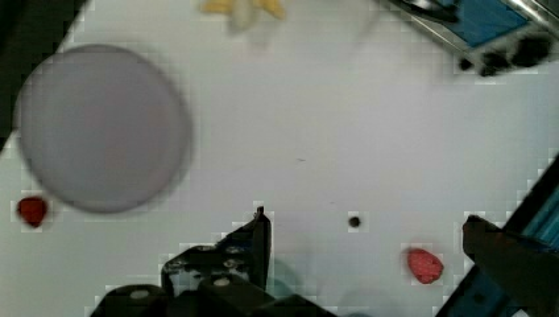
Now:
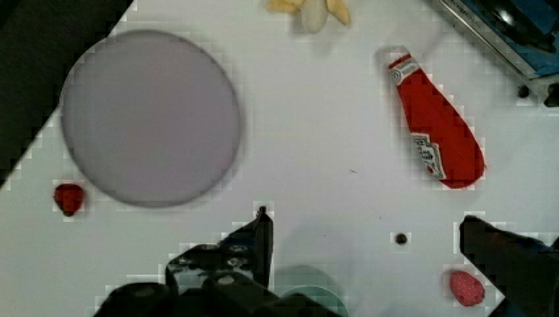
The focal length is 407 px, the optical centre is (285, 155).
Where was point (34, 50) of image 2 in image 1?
hidden
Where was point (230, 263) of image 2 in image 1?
on the gripper
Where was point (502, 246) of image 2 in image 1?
on the gripper
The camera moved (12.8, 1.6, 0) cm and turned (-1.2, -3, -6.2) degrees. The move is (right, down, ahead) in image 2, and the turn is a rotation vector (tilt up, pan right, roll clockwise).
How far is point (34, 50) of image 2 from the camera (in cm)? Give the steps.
Same point in image 1: hidden, so can't triangulate
Estimated depth ≈ 115.1 cm
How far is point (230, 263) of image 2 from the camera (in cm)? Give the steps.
Same point in image 1: it moves with the camera, so can't triangulate
Estimated depth ≈ 11.7 cm
